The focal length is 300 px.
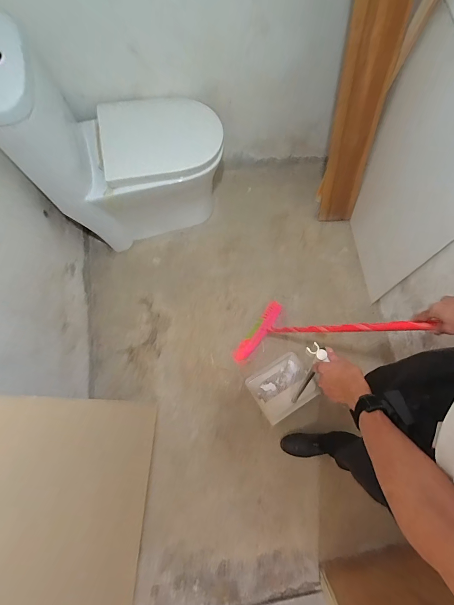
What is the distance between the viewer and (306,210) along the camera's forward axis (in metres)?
1.77

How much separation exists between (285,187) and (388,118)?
2.258ft

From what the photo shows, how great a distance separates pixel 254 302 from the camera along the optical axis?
148.5 centimetres

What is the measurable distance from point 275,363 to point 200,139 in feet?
3.54

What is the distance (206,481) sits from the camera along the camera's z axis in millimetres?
1244

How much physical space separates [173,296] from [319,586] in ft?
4.59

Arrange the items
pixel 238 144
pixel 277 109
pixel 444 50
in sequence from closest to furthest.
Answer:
pixel 444 50 → pixel 277 109 → pixel 238 144

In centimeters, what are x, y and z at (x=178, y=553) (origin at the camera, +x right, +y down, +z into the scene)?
(-18.7, 104.9, 118.8)

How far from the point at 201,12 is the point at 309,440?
160.4 cm

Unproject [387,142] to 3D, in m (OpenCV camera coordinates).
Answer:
(0.655, -0.628, 1.175)

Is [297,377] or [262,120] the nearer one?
[297,377]

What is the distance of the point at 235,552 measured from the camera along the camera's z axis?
114.6cm

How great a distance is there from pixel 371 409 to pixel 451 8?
3.509 ft

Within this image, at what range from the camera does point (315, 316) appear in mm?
1379

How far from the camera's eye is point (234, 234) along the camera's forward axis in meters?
1.77

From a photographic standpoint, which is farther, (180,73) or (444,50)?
(180,73)

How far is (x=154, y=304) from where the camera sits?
1.54m

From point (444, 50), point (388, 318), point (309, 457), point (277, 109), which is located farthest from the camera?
point (277, 109)

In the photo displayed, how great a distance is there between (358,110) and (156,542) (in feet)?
6.77

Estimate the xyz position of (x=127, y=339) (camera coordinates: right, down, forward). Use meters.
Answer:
(-0.440, 0.187, 1.478)

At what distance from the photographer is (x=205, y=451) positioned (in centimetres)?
128.6

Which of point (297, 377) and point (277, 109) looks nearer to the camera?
point (297, 377)

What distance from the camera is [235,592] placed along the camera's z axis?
1.09 metres
